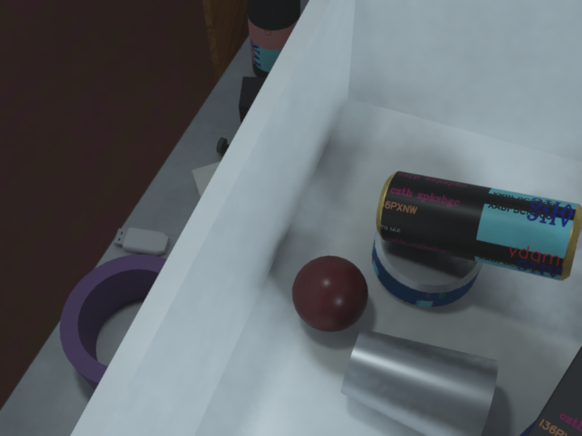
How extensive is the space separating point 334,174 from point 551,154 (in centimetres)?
19.6

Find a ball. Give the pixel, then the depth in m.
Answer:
[329,293], 0.465 m

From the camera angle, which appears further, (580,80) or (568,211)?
(580,80)

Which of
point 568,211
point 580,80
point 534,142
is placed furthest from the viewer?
point 534,142

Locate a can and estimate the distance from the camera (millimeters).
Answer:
[480, 224], 443 millimeters

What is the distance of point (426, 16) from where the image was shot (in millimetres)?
521

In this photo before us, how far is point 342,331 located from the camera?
507 millimetres

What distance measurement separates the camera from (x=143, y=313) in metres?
0.338

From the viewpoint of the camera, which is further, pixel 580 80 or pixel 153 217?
pixel 153 217

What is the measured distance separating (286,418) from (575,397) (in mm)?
225

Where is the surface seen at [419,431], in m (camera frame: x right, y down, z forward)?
(0.085, 0.141, 0.437)

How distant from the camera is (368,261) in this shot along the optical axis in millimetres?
539

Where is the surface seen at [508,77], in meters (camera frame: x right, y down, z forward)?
(0.178, -0.115, 0.540)

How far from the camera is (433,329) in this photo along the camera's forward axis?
19.96 inches

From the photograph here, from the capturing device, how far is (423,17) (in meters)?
0.523

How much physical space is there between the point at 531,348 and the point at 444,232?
124 millimetres

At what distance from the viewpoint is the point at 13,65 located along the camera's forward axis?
59.58 inches

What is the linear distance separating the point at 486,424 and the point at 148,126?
1094 millimetres

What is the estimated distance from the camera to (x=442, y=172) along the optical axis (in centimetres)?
58.4
